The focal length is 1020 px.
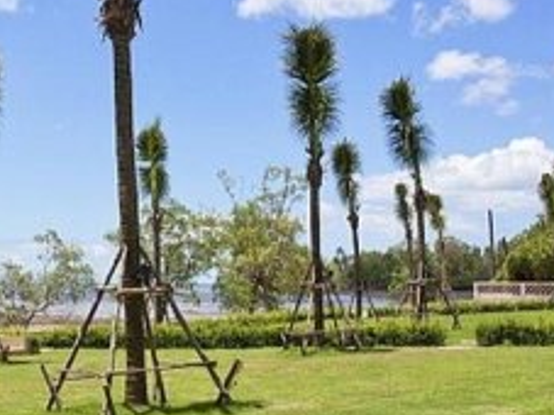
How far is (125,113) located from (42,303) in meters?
40.7

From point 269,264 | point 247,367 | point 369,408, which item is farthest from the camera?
point 269,264

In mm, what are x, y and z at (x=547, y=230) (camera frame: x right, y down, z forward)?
(16909, 1486, 67340)

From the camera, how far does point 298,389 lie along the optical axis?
17.8 m

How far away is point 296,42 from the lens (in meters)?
27.5

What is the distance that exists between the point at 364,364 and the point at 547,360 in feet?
12.1

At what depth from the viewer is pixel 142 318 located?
1593 cm

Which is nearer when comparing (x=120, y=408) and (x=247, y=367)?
(x=120, y=408)

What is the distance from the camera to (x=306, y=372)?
20987 mm

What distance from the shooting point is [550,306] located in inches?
1721

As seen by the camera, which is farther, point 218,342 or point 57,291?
point 57,291

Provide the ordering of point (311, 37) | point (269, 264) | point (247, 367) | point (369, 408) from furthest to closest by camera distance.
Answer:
point (269, 264), point (311, 37), point (247, 367), point (369, 408)

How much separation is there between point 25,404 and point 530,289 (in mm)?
38523

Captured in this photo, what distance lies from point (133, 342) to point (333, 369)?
6.48m

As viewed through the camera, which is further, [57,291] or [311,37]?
[57,291]

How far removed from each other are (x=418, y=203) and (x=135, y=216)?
20.4m

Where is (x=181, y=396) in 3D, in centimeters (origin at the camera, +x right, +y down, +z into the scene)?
(-161, 318, 1713)

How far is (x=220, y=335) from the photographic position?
30.6m

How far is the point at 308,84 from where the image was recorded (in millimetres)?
27488

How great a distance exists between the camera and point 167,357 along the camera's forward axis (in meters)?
27.5

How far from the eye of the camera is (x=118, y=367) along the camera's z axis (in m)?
23.3

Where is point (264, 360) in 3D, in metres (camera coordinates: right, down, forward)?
(-0.33, 3.67, 24.72)

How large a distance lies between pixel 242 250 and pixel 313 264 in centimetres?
2388
